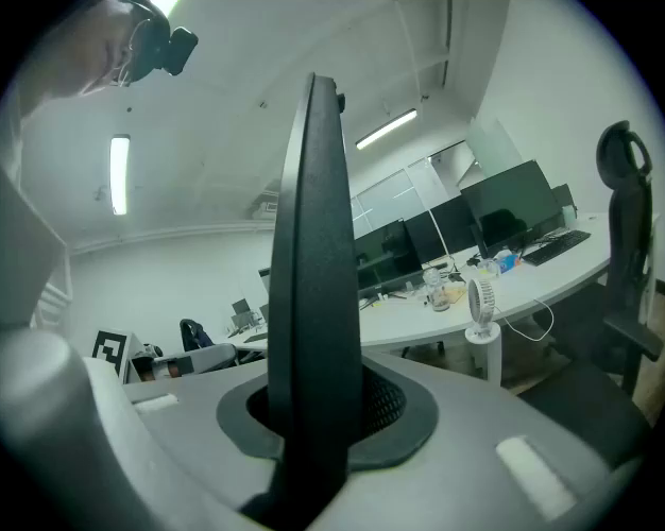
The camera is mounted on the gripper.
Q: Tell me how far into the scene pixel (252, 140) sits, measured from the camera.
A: I'd estimate 7.0 ft.
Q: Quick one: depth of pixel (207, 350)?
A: It's roughly 0.5 ft from the lens.
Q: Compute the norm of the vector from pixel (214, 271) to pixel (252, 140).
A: 8.7 ft or so.
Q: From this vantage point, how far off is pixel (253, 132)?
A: I'd estimate 6.6 ft.
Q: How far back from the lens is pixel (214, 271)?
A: Close to 9.7 ft.
